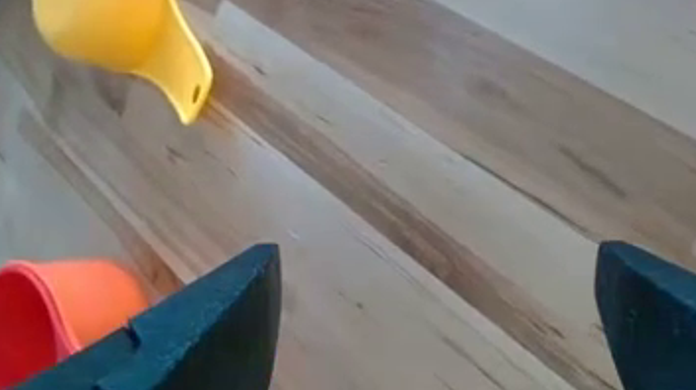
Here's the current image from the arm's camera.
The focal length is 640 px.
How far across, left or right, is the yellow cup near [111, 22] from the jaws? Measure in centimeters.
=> From here, 14.6 cm to the left.
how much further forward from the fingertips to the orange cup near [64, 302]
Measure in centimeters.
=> 14.8 cm.
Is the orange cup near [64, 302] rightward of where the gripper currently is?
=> No.
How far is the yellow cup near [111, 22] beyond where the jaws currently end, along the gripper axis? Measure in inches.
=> 8.7 in or so.
